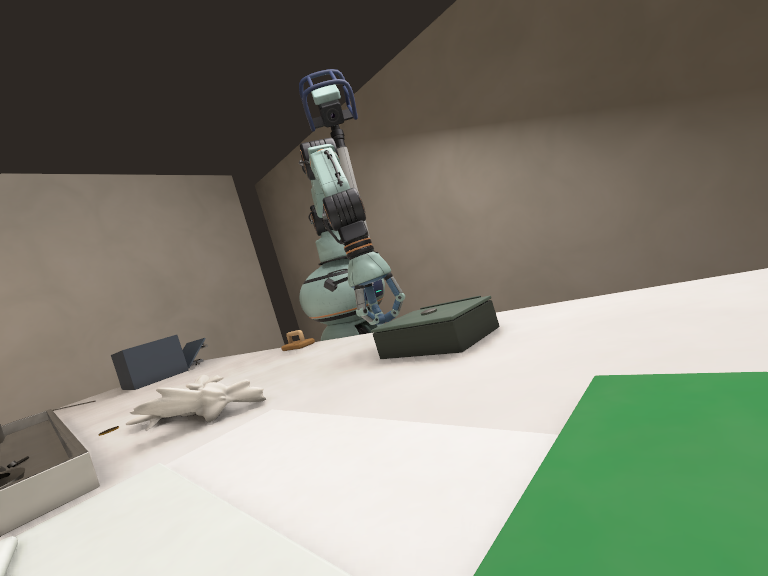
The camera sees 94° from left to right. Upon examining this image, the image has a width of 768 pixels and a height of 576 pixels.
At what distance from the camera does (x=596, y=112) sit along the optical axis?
1.73 m

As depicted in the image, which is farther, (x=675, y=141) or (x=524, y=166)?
(x=524, y=166)

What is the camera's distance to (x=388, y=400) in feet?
1.37

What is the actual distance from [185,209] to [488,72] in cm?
264.0

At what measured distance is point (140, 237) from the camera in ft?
9.33

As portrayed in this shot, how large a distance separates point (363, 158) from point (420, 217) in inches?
27.63

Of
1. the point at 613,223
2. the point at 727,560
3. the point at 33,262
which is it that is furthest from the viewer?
the point at 33,262

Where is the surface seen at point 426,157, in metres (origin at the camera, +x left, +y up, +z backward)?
(-0.288, 0.884, -2.409)

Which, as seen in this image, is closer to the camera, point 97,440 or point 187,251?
point 97,440

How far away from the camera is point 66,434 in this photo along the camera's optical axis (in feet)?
1.97

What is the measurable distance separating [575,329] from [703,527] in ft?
1.21

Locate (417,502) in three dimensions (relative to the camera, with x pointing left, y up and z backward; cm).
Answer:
(-2.0, -12.9, -21.4)

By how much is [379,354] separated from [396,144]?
2222mm

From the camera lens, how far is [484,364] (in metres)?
0.44

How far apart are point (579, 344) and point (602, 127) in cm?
177.2

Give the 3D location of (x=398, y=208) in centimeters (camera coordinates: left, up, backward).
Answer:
(-10.9, 59.5, -266.3)

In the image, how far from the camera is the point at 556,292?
203.7 centimetres

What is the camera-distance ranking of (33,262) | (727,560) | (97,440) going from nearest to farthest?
(727,560)
(97,440)
(33,262)

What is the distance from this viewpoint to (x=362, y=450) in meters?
0.30

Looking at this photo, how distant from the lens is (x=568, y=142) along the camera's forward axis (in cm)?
183.4

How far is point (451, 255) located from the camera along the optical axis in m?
2.45

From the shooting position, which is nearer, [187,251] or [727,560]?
[727,560]

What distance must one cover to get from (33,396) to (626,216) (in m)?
3.60
